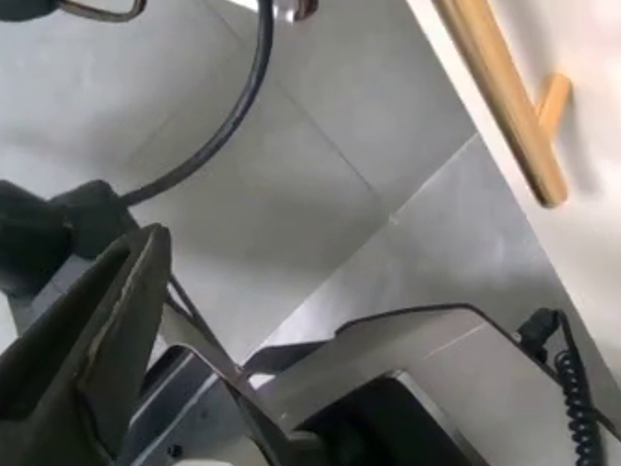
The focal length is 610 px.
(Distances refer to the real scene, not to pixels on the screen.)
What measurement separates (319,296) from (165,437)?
0.558m

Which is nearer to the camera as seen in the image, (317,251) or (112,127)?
(112,127)

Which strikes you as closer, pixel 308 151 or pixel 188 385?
pixel 188 385

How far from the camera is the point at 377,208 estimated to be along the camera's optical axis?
3.235 feet

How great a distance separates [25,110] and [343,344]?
1.466 ft

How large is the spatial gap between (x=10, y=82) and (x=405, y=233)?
0.575 metres

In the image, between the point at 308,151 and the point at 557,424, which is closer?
the point at 557,424

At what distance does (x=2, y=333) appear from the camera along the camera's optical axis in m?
0.812

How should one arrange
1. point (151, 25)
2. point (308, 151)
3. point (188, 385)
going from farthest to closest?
point (308, 151) > point (151, 25) > point (188, 385)

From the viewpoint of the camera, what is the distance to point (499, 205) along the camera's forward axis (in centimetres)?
88.6

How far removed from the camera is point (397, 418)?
676mm

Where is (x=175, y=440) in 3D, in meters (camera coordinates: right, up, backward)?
(-0.107, -0.166, -0.489)

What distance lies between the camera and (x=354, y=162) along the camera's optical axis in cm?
90.8

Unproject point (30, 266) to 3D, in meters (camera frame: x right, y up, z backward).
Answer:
(-0.254, -0.031, -0.576)

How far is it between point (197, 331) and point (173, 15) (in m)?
0.351

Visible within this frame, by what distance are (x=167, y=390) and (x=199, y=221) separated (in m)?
0.397

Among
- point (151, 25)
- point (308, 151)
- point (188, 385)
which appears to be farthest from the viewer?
point (308, 151)

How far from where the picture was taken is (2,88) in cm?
65.9

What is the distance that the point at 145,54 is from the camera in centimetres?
68.6

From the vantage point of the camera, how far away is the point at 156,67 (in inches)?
27.55

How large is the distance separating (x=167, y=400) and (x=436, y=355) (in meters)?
0.322

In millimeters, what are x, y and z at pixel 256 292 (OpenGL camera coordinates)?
(-86, -97, -994)

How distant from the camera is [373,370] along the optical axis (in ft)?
2.327
